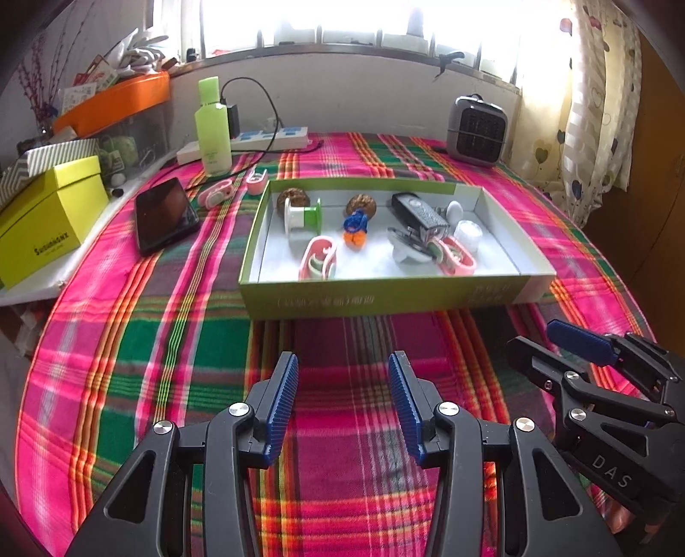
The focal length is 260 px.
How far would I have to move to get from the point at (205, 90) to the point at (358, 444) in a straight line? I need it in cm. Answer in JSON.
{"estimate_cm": 42.1}

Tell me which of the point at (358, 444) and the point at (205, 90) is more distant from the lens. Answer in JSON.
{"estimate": "point at (205, 90)"}

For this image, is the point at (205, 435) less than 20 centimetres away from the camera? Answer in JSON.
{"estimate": true}

